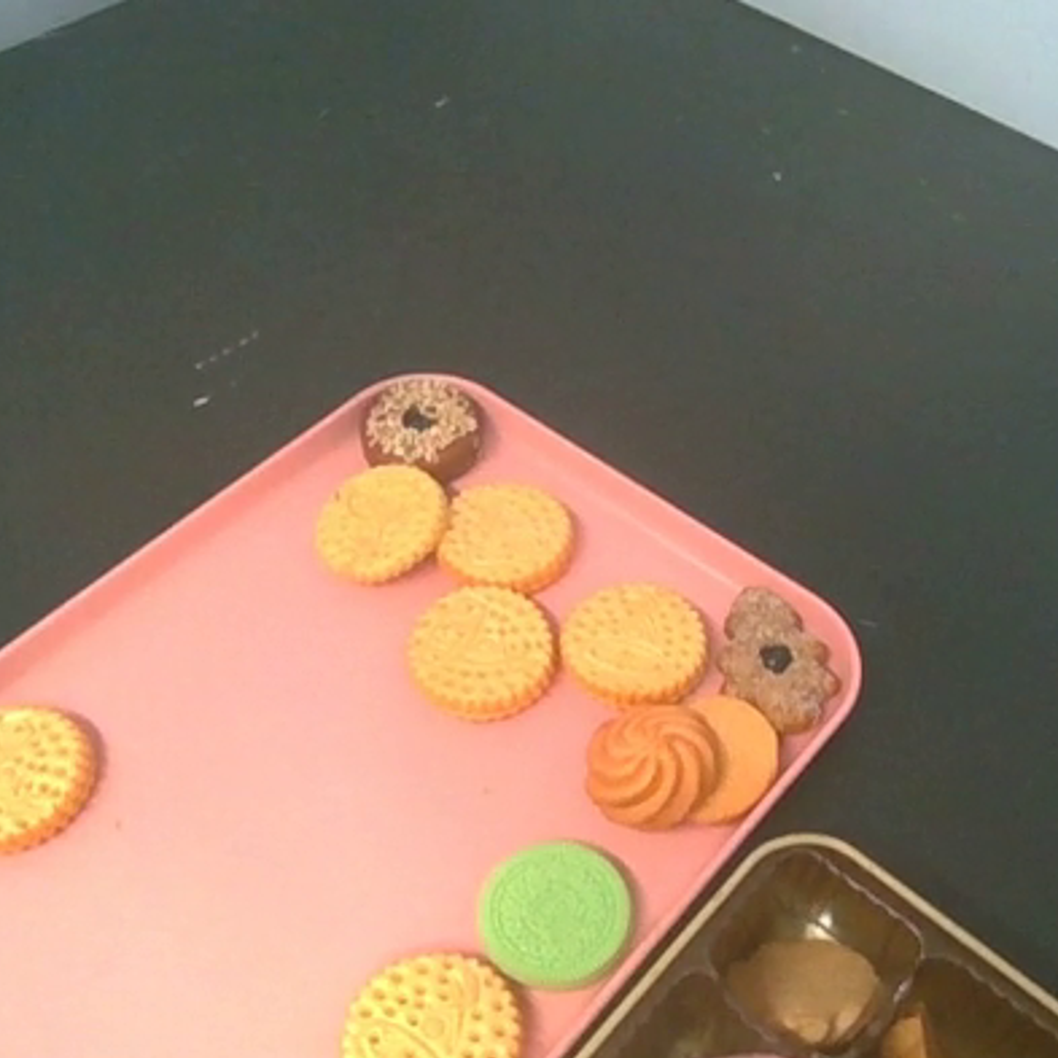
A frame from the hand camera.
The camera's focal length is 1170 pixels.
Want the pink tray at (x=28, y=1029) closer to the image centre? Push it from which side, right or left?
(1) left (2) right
1
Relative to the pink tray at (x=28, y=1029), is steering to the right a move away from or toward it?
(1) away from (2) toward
1
